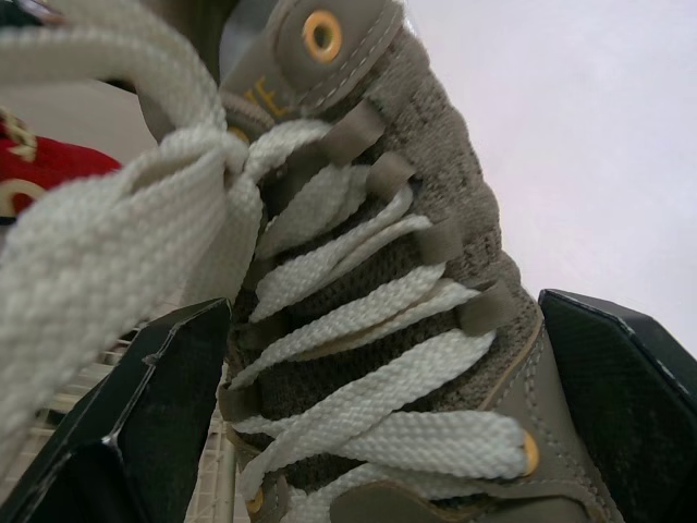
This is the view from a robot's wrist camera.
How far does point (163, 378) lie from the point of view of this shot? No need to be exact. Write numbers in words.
Seven centimetres
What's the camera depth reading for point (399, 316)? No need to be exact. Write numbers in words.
Nine centimetres
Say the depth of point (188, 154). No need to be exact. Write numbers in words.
Eight centimetres
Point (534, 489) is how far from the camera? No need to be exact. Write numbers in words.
Seven centimetres
